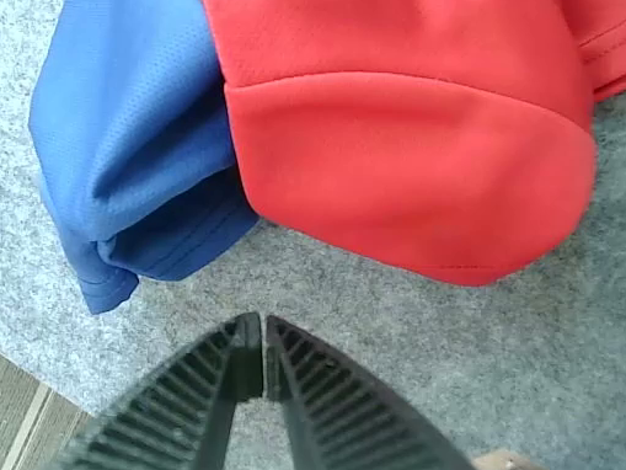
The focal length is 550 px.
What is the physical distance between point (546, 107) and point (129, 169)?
11.7 cm

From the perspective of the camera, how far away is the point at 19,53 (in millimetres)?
276

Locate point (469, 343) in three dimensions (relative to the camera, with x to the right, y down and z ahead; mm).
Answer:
(64, 44, 229)

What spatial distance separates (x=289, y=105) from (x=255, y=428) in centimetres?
16.9

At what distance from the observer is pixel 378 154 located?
0.498 feet

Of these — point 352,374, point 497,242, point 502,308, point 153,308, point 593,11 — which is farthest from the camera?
point 153,308

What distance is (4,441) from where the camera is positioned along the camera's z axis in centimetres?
107.1

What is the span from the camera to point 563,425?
22.1cm

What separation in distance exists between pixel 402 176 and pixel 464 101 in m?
0.026

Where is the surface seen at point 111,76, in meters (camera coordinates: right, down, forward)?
(-0.058, -0.045, 0.158)

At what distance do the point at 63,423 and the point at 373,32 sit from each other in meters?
1.101

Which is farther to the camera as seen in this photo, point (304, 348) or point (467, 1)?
point (467, 1)

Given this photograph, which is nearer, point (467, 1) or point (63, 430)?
point (467, 1)

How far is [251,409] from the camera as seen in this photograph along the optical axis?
0.255 m

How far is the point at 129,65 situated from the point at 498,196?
0.109 meters

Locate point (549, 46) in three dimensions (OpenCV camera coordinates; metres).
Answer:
(0.067, -0.054, 0.161)

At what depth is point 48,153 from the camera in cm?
16.6

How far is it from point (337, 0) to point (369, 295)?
0.132 meters

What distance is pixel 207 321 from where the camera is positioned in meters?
0.258

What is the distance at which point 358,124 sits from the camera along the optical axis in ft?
0.482

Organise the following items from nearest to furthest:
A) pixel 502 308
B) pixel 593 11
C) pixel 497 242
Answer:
1. pixel 497 242
2. pixel 593 11
3. pixel 502 308

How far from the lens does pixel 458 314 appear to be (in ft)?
0.757

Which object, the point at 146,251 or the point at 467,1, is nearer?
the point at 467,1
